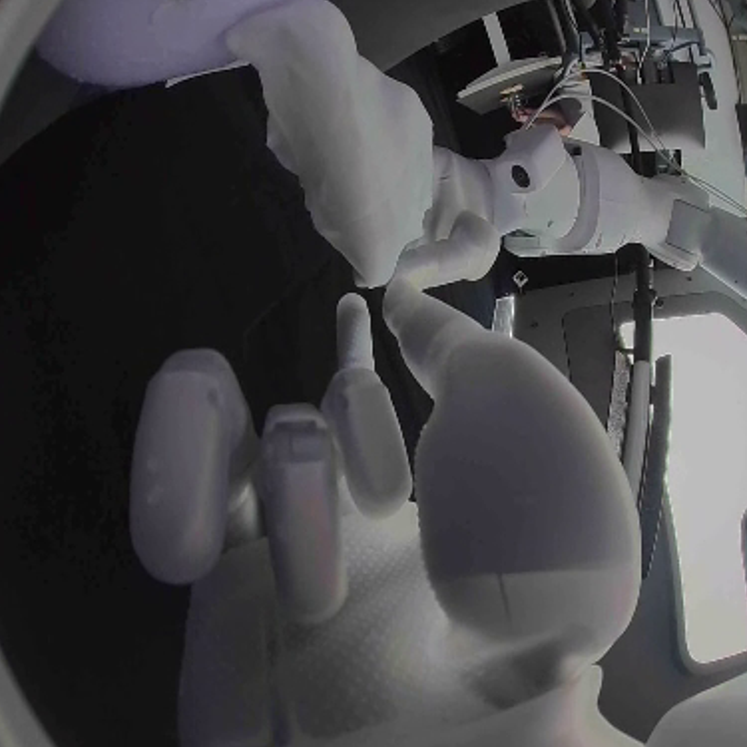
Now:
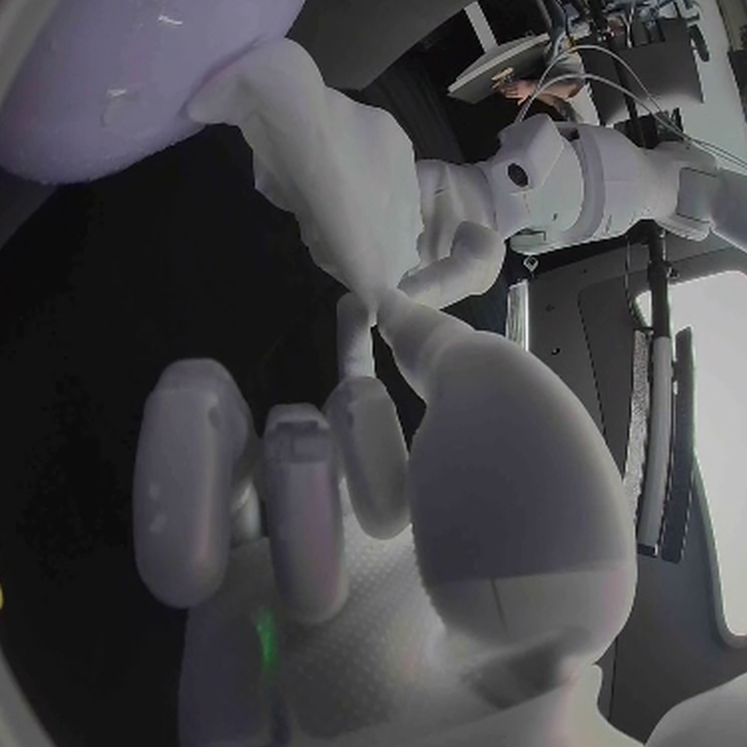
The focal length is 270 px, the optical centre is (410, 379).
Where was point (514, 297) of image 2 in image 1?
[500, 311]
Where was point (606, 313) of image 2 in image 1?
[589, 337]
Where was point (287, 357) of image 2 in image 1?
[272, 333]
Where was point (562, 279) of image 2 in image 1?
[549, 299]
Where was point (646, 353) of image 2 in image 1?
[626, 374]
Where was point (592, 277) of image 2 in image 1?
[578, 300]
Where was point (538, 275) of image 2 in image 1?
[526, 292]
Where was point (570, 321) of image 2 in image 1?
[553, 340]
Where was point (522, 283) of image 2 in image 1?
[510, 298]
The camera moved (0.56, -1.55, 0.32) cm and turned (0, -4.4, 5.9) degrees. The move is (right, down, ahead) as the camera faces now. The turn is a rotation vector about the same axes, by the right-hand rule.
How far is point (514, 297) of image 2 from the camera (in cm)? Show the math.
Match in image 1: (500, 311)
Lens distortion: too large to triangulate
Depth ≈ 282.6 cm
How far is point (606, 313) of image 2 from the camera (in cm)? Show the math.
Match in image 1: (589, 337)
Lens distortion: too large to triangulate
Depth ≈ 182.4 cm
